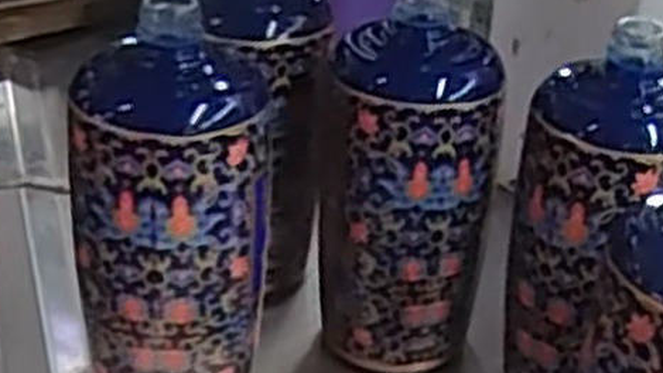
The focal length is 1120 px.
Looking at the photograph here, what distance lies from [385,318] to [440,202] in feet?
0.224

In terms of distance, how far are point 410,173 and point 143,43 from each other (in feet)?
0.419

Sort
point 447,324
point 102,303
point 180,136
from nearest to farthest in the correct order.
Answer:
point 180,136 → point 102,303 → point 447,324

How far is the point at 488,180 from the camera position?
0.511m

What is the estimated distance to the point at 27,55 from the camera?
0.863m

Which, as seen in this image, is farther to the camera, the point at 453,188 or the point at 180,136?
the point at 453,188

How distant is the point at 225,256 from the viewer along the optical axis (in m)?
0.479

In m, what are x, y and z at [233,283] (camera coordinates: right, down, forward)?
(-0.042, 0.042, 0.489)

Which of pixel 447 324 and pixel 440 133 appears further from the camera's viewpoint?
pixel 447 324

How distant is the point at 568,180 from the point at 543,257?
0.139ft

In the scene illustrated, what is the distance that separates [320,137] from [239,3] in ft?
0.251

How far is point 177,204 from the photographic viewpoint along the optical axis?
456mm

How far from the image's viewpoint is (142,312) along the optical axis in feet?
1.587

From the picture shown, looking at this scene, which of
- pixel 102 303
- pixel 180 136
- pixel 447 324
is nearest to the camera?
pixel 180 136

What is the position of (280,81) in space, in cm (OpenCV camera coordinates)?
(-2.5, -5.1, 54.5)

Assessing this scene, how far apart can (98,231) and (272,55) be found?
124 mm

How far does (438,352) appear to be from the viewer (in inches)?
21.85

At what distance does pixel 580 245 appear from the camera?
1.557 ft

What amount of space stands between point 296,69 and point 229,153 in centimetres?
10.4

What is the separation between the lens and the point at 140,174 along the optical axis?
0.452 m

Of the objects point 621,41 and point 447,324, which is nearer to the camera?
point 621,41

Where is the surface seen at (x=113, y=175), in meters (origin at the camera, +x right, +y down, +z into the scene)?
(-0.087, -0.004, 0.456)

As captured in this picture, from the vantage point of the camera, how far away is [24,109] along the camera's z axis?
0.872m
